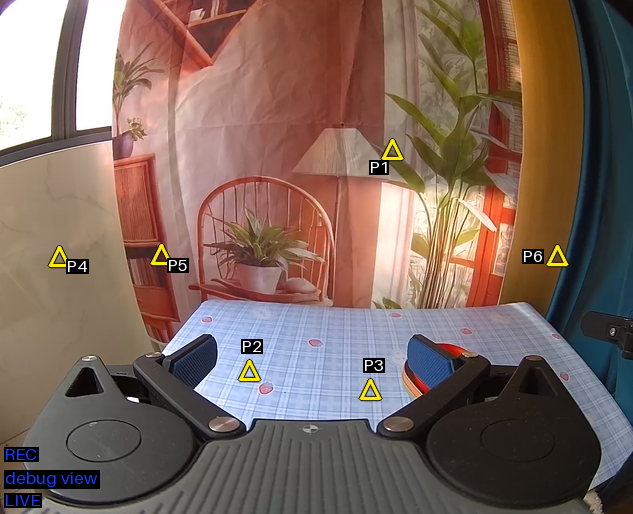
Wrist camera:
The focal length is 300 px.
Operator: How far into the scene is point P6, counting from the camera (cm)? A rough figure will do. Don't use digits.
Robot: seventy-one centimetres
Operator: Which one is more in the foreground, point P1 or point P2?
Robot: point P2
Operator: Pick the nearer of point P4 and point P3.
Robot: point P3
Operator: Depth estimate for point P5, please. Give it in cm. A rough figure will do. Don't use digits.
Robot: eighty-nine centimetres
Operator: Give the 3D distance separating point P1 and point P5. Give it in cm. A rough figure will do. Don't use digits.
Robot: seventy-six centimetres
